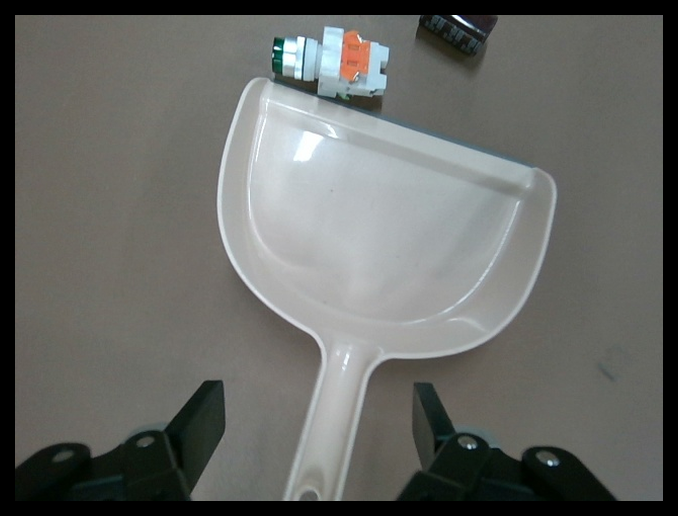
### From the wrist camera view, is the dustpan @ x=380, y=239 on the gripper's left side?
No.

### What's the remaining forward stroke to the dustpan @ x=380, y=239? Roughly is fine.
0.14 m.

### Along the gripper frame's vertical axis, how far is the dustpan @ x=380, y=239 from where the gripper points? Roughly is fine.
Up: 0.07 m.

